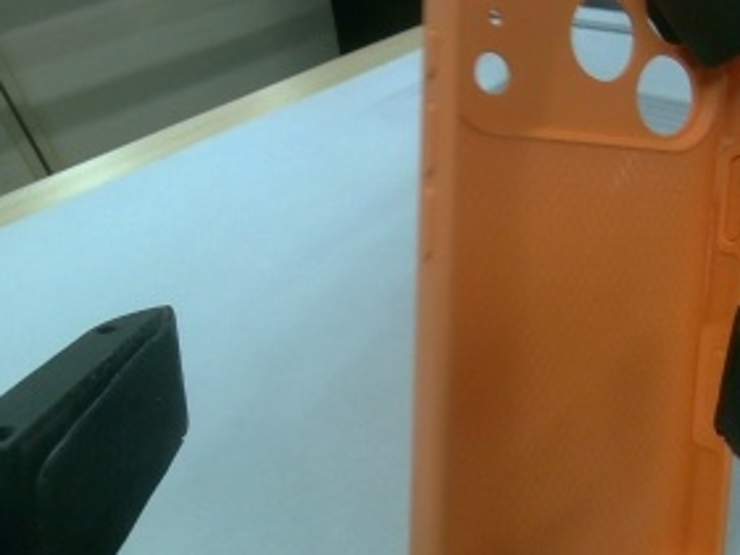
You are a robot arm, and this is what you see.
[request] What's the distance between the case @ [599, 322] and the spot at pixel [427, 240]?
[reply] ~45 mm.
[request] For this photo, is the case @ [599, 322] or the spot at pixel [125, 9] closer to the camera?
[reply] The case @ [599, 322].
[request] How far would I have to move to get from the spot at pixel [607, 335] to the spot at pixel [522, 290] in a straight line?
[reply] ~24 mm.
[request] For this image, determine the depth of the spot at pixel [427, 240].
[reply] ~111 mm.
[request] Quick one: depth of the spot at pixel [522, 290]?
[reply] ~119 mm.
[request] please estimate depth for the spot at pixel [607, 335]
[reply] ~126 mm.
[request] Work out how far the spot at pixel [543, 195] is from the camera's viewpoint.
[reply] ~120 mm.
